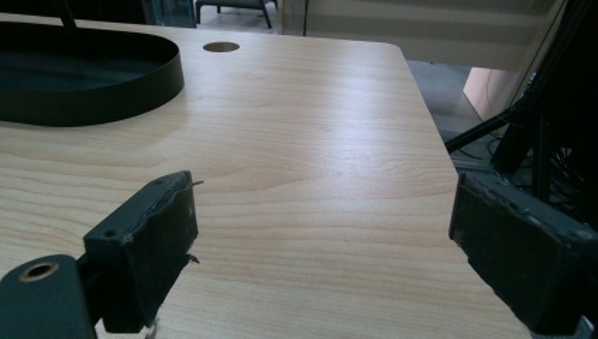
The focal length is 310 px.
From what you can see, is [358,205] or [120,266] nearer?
[120,266]

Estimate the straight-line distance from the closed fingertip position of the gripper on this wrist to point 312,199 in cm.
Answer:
7.7

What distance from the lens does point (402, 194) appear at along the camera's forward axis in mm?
195

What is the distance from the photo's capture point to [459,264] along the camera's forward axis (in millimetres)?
154

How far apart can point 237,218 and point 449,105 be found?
1.933 meters

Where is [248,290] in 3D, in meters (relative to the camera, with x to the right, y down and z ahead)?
(-0.023, 0.055, 0.139)

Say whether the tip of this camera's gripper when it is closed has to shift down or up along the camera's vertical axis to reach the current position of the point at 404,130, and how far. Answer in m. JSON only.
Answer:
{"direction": "up", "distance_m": 0.039}

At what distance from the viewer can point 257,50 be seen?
0.420m

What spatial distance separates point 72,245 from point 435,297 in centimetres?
17.9

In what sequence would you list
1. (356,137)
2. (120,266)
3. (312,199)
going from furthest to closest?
1. (356,137)
2. (312,199)
3. (120,266)

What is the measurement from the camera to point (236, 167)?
0.211 m

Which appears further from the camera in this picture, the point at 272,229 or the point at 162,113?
the point at 162,113

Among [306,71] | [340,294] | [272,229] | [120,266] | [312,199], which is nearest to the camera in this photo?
[120,266]

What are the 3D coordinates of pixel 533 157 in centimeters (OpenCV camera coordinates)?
(86.5, -4.3, 111.8)

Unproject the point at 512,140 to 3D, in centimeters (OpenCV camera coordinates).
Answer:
(87.3, -11.6, 124.1)

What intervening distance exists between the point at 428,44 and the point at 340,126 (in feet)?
4.518

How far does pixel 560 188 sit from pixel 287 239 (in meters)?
1.417

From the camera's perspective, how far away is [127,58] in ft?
1.155

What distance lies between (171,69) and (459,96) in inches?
79.50

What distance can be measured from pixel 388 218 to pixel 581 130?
4.456ft

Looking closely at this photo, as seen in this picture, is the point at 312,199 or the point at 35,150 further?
the point at 35,150

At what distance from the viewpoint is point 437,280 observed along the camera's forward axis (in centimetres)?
14.6

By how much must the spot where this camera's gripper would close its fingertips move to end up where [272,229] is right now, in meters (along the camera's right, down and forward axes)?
(-0.023, 0.027, 0.056)

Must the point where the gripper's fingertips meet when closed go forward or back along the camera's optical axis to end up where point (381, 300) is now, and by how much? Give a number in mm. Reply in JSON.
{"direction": "forward", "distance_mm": 25}

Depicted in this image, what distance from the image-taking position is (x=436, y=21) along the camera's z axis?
1329mm

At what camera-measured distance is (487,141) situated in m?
1.519

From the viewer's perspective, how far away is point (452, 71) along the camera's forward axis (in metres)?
2.278
